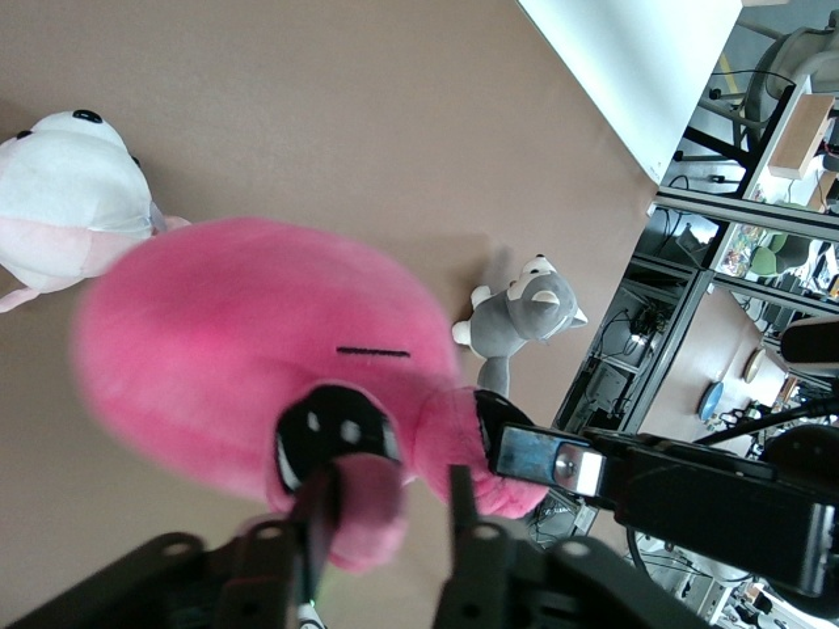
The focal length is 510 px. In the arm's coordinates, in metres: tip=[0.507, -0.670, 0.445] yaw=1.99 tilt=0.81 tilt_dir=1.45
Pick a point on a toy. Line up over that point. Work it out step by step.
Toy: pixel (252, 350)
Spot straight below the gripper: (391, 512)
Error right in the picture ~ 0.005 m, ignoring height (the point only appears left of the landing spot because of the viewpoint)
Error up in the picture ~ 0.013 m
Picture right, in the arm's axes = (cos(yaw), sin(yaw)) = (cos(1.99), sin(1.99)) = (-0.407, 0.913)
Picture up, in the arm's axes = (-sin(yaw), cos(yaw)) = (-0.913, -0.407)
Move = error right * picture right + error up * picture up = 0.005 * (-0.407, 0.913) + 0.013 * (-0.913, -0.407) = (-0.014, -0.001) m
Goal = tip + move = (0.507, -0.670) + (-0.014, -0.001) = (0.493, -0.671) m
Length of the move = sqrt((-0.014)**2 + (-0.001)**2) = 0.014 m
Lined up to begin with (within 0.02 m)? 0.014 < 0.02, so yes
